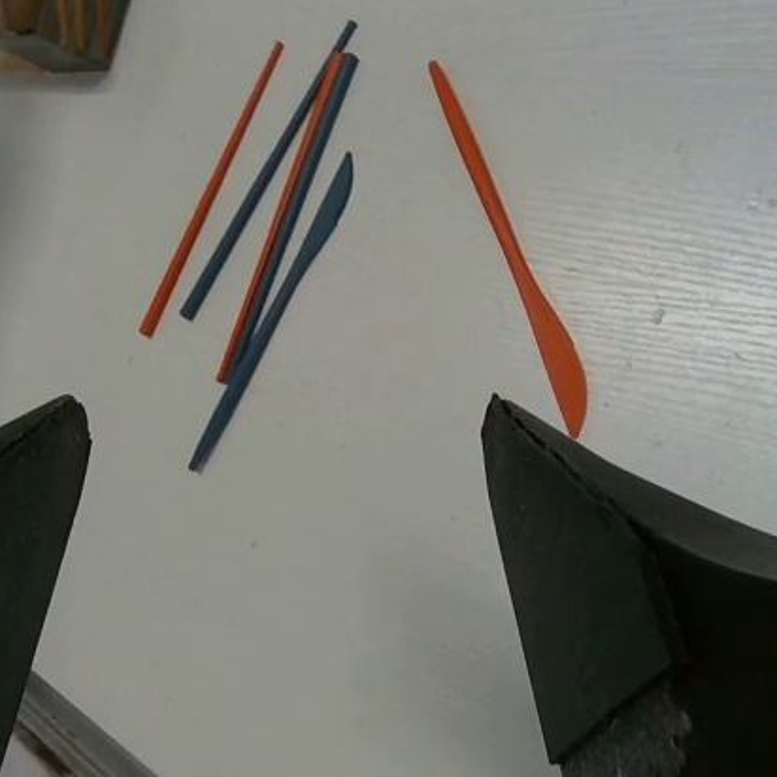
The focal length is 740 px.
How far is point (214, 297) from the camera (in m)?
0.420
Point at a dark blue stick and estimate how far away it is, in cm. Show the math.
Position in the image: (334, 202)
Endpoints: (195, 470), (352, 167)
Size in pixels = sqrt((352 - 195)^2 + (470 - 167)^2) = 341 px
Real size ≈ 18.1 cm
Distance = focal length * real size / size in pixels = 740 * 18.1 / 341 = 39.3 cm
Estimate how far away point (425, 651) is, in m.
0.312
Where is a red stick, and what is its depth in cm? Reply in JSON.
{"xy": [166, 287], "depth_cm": 43.9}
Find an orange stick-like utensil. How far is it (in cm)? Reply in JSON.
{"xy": [551, 334], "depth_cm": 30.4}
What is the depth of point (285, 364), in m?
0.382
